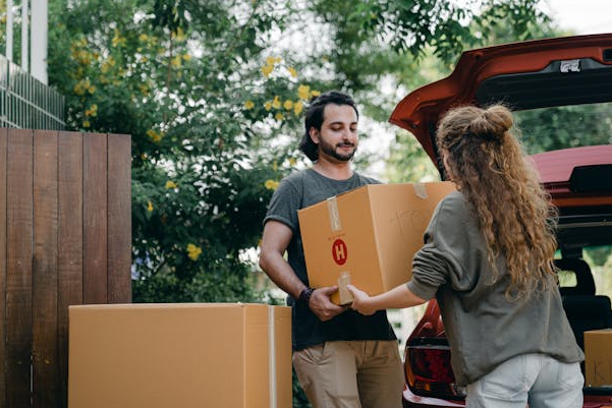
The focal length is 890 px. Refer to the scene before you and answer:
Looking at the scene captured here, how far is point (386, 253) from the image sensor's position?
118 inches

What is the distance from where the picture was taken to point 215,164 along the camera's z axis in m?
6.24

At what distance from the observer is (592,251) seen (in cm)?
516

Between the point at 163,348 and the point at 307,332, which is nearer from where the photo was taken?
the point at 163,348

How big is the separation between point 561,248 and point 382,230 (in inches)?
80.8

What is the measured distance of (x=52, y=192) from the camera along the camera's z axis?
11.8 feet

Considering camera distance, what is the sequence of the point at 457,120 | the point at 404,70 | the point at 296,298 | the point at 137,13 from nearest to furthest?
the point at 457,120 < the point at 296,298 < the point at 137,13 < the point at 404,70

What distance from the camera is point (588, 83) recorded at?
345cm

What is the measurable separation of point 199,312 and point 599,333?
1.65 meters

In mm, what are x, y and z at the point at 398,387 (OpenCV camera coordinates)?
(363, 717, 3474)

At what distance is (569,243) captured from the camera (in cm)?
461

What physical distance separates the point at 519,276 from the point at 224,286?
4.26 metres

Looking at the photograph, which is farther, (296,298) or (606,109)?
(606,109)

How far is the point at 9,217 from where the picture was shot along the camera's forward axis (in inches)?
138

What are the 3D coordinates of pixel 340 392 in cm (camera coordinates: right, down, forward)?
(13, 70, 328)

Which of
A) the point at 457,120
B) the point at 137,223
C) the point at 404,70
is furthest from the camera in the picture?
the point at 404,70

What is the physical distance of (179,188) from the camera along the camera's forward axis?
607cm

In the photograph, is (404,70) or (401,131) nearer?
(404,70)

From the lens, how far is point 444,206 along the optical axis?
2.70 m

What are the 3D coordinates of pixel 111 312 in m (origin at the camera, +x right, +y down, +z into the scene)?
(-0.65, 0.36, 2.95)

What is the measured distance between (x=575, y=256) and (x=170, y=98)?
10.3ft

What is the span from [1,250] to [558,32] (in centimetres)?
1125

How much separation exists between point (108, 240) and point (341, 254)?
1082 mm
